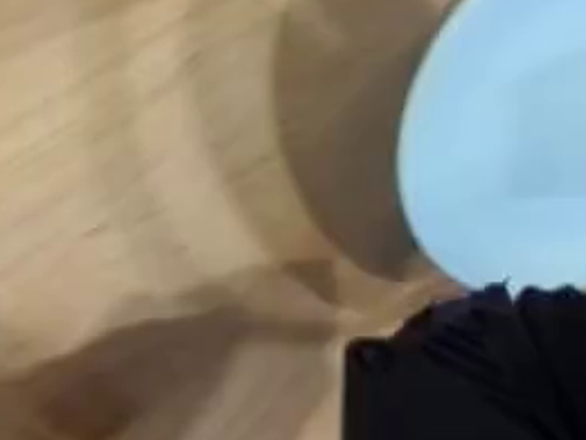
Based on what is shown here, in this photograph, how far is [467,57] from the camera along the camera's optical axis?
0.645 ft

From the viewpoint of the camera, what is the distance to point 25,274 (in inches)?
7.40

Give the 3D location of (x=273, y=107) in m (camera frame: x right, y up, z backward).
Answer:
(-0.005, 0.033, -0.241)

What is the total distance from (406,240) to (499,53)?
98mm

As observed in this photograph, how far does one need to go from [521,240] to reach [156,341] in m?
0.11

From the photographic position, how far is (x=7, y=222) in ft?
0.61

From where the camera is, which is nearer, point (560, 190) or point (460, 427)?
point (460, 427)

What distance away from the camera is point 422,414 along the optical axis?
0.14 metres

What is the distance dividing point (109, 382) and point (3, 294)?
3.6cm

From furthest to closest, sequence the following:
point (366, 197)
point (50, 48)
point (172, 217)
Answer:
point (366, 197) → point (172, 217) → point (50, 48)

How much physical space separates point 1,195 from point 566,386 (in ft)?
0.41

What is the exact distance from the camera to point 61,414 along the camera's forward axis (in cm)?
19.5

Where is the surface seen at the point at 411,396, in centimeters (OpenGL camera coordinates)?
(2.2, -3.2, -14.8)

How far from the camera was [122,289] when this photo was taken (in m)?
0.21

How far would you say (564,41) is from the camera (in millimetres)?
206

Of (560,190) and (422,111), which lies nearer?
(422,111)

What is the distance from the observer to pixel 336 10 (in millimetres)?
259

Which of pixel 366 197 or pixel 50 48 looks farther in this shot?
pixel 366 197

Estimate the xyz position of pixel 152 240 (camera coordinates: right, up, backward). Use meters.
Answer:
(-0.036, -0.005, -0.212)

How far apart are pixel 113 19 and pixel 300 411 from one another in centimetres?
12.5

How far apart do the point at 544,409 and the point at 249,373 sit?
104mm

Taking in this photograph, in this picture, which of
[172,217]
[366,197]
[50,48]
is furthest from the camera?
[366,197]

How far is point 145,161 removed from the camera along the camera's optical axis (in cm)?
21.0
